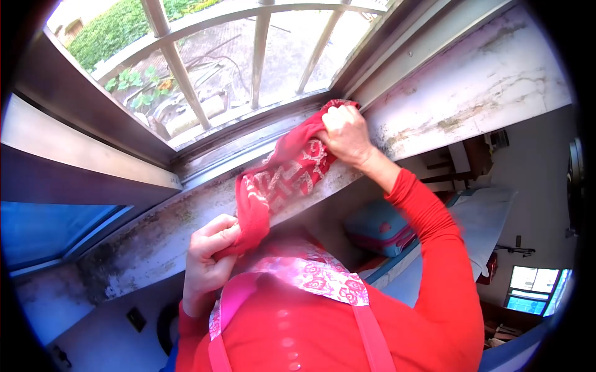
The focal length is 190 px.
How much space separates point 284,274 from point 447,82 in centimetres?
37.1

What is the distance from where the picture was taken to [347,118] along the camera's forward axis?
32.4 cm

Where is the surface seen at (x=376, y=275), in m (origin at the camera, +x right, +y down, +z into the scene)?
(0.462, 0.487, 0.878)

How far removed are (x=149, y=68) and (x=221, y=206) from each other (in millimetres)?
2188

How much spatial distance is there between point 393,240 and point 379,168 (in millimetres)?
744

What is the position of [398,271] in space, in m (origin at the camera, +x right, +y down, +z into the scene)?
(0.601, 0.475, 0.863)

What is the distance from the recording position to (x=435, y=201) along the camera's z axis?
267 millimetres

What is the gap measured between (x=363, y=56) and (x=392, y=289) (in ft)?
3.70

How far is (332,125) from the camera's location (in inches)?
12.93

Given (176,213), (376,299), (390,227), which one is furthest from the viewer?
(390,227)

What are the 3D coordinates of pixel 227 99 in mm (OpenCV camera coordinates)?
(-601, -826, 1618)

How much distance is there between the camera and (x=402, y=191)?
289mm

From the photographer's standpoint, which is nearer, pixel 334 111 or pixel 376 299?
pixel 376 299

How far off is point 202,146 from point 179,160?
5.6 cm

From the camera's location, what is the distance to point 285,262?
0.30m

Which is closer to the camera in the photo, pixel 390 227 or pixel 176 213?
pixel 176 213

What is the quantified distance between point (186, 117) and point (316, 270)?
1718 millimetres

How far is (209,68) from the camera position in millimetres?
1562

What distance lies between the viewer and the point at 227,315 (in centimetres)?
19.6

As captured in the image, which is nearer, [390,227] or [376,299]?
[376,299]

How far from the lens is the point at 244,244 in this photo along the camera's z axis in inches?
8.09

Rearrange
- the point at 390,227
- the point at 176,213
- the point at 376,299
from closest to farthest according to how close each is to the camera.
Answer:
the point at 376,299, the point at 176,213, the point at 390,227

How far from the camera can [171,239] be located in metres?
0.32
